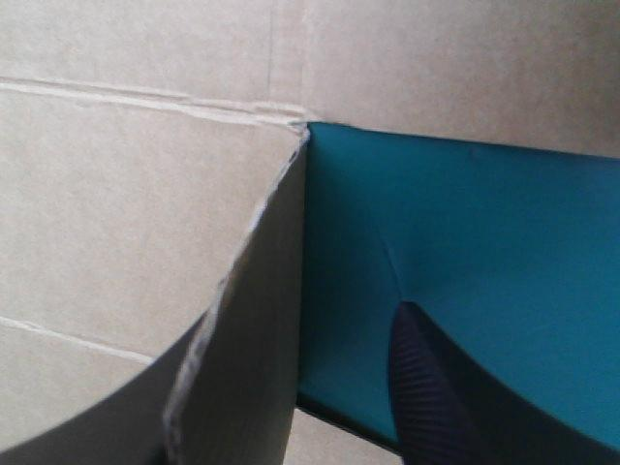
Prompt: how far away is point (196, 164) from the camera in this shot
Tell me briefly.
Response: It's roughly 14.7cm from the lens.

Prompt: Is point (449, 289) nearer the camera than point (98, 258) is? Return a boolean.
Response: True

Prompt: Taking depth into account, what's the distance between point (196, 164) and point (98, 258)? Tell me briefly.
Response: My estimate is 6.2cm.

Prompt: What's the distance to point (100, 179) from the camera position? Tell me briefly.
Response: Roughly 16.2cm from the viewpoint.

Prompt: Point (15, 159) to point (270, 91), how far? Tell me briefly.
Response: About 10.3cm apart.

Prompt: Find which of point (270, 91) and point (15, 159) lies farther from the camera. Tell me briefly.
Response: Point (15, 159).

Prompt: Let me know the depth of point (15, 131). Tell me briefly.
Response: Maybe 16.5cm.

